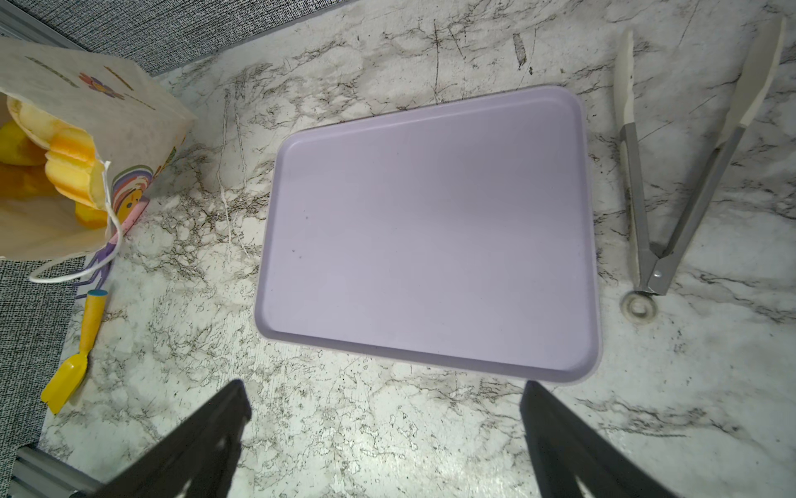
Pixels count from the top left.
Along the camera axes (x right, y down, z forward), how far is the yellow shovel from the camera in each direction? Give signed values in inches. (-21.8, 8.9, 19.0)
